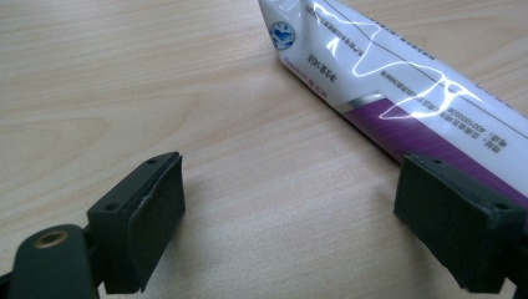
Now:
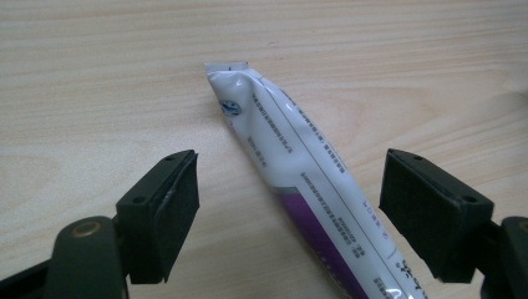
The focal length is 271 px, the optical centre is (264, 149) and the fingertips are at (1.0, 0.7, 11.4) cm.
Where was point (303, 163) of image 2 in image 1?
[380, 61]
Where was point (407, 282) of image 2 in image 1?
out of view
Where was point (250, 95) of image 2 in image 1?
[304, 8]
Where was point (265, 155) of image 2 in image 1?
[332, 67]
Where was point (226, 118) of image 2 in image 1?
[280, 57]
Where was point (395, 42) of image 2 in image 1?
out of view
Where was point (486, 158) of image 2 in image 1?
out of view
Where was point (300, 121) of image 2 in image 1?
[365, 21]
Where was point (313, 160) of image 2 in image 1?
[391, 54]
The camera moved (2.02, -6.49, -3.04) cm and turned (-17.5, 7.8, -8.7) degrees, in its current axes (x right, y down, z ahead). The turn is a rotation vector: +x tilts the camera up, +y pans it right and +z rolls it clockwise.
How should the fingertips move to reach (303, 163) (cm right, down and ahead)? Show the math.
In image 1: (380, 61)
Lens distortion: small
With the camera's turn undone = (380, 61) rotated by (17.5, -7.8, 8.7) degrees = (371, -16)
Shift in y = -16 − 163 = -179 px
Pixels from centre = -16 − 149 = -165 px
Depth = (focal length × move down − pixels from centre × move ahead) ÷ shift = (271 × (-6.49) − (-165) × (-3.04)) ÷ (-179) = (-1758.79 − 501.6) ÷ (-179) = -2260.39 ÷ (-179) = 12.6 cm
Right of the camera = (x − centre x) × depth ÷ focal length = (303 − 264) × 12.6 ÷ 271 = 1.8 cm
Down from the camera = (y − centre y) × depth ÷ focal length = (163 − 149) × 12.6 ÷ 271 = 0.7 cm
Offset = (right, down, depth) − fingertips = (1.8, 0.7, 12.6) − (1.0, 0.7, 11.4) = (0.8, 0.0, 1.2) cm
Between the fingers? maybe
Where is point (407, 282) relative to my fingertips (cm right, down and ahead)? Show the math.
In image 1: out of view, so can't triangulate
Estimated depth ≈ 12.0 cm
Right of the camera = (x − centre x) × depth ÷ focal length = (407 − 264) × 12.0 ÷ 271 = 6.3 cm
Down from the camera = (y − centre y) × depth ÷ focal length = (282 − 149) × 12.0 ÷ 271 = 5.9 cm
Offset = (right, down, depth) − fingertips = (6.3, 5.9, 12.0) − (1.0, 0.7, 11.4) = (5.3, 5.2, 0.6) cm
Between the fingers? no
